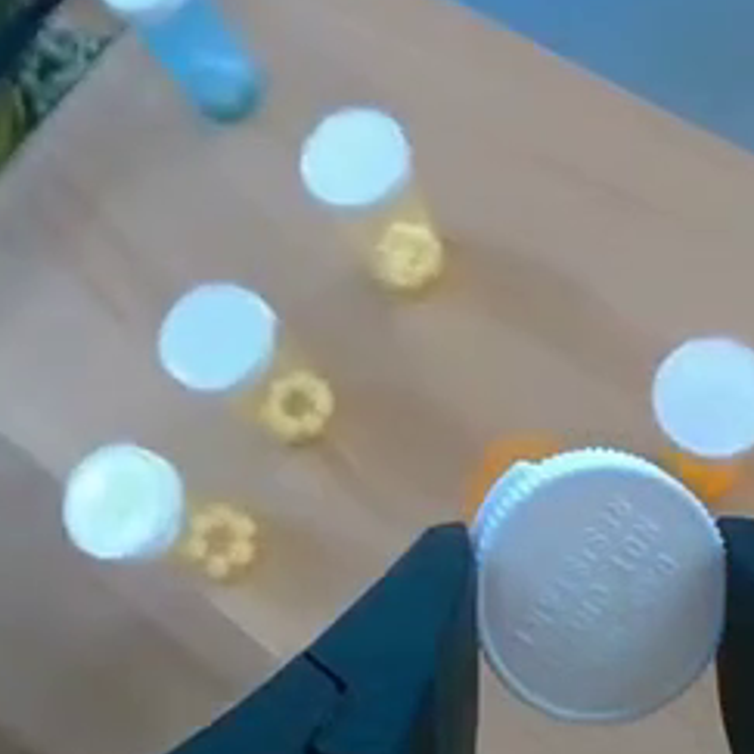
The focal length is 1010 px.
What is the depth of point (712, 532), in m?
0.100
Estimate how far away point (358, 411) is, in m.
0.292
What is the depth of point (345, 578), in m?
0.277
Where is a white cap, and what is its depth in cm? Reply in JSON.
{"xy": [597, 532], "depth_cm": 10.1}
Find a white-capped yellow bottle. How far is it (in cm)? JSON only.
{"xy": [355, 162], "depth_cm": 24.4}
